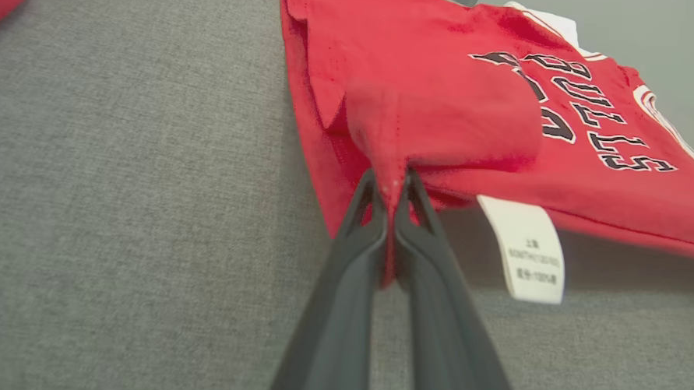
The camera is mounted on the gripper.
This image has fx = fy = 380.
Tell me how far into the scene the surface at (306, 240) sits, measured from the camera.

~16.1 cm

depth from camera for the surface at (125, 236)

~14.0 cm

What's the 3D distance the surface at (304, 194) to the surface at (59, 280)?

~9.0 cm

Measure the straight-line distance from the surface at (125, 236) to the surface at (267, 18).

~16.0 cm

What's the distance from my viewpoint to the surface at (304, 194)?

~17.1 cm

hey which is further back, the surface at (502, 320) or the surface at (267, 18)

the surface at (267, 18)

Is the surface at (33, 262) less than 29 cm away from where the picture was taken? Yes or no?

yes

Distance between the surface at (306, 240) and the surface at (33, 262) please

~9.1 cm

